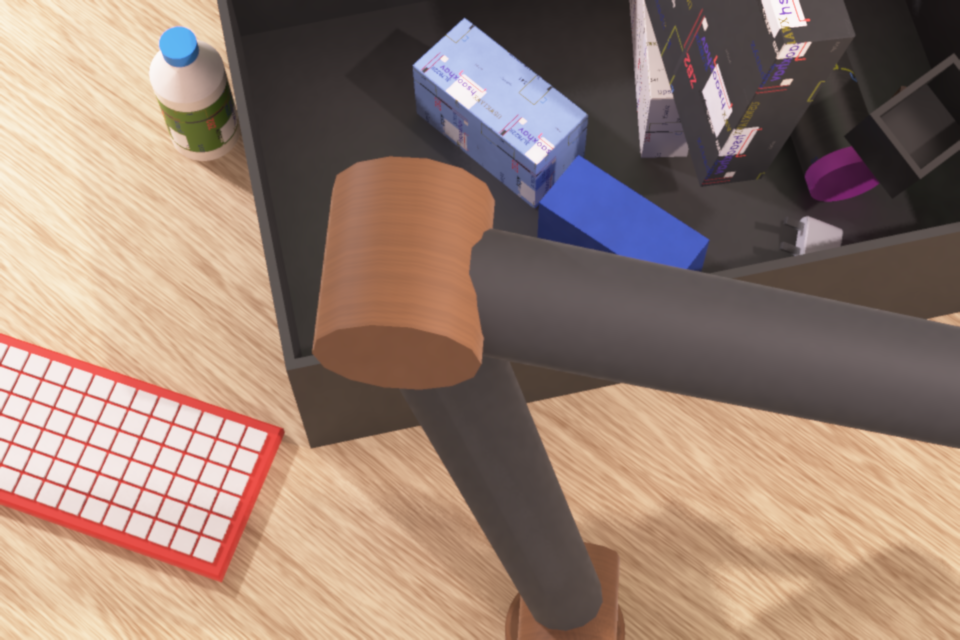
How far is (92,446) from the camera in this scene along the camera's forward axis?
133.8cm

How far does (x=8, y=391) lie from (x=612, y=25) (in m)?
0.61

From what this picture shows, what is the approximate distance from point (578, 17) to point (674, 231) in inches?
10.73

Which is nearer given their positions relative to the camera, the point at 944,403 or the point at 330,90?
the point at 944,403

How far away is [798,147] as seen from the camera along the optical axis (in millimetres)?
1408

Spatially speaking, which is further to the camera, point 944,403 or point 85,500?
point 85,500

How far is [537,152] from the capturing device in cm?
136.1

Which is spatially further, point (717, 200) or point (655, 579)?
point (717, 200)

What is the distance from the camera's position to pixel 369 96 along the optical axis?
1.47 m

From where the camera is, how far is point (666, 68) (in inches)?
53.50

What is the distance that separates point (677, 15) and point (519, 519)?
54.3cm

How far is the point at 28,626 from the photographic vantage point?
129.5 cm

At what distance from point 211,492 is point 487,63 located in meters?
0.41

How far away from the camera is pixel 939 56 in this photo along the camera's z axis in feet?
4.77

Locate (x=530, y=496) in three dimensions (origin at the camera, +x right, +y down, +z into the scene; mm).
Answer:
(27, 94, 902)

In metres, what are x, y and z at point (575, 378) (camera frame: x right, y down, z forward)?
(0.075, 0.046, 1.335)

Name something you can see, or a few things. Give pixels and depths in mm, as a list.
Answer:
- box (499, 111): 1376 mm

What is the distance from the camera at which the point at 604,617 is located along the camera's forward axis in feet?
3.81
